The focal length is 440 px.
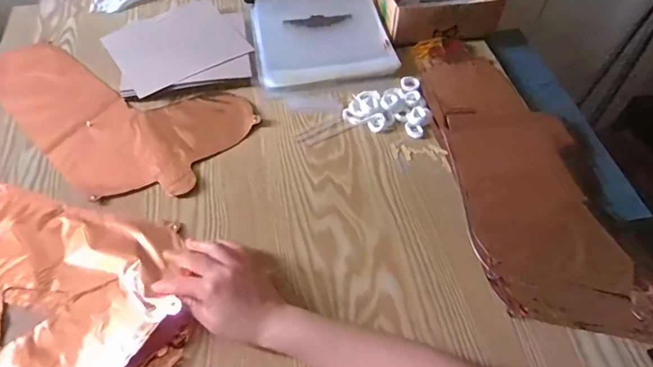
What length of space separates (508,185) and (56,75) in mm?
711

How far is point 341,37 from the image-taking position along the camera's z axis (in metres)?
0.73

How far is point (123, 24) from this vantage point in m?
0.74

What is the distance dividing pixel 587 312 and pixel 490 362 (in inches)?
5.58

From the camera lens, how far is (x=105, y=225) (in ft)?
1.73

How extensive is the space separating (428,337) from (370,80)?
39.0 centimetres

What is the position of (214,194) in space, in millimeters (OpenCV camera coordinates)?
(-145, 14, 563)

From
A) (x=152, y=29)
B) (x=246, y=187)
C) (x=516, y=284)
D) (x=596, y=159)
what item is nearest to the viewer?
(x=516, y=284)

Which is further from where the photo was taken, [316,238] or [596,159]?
[596,159]

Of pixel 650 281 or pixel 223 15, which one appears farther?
pixel 223 15

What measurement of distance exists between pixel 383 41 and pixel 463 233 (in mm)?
349

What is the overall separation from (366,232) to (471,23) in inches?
16.59

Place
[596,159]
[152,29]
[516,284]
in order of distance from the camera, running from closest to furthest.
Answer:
[516,284] → [596,159] → [152,29]

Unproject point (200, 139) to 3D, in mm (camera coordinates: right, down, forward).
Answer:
(-175, -61, 606)

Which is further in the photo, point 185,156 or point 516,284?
point 185,156

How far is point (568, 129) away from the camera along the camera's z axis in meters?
0.66

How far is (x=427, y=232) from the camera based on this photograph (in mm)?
544

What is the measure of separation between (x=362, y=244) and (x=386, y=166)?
12.5cm

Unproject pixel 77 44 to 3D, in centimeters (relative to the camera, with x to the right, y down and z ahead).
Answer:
(-41.9, -23.3, 71.7)

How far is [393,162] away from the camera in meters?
0.60

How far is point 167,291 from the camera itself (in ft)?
1.47

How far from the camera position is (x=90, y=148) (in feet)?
1.95

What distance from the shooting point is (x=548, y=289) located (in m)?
0.52
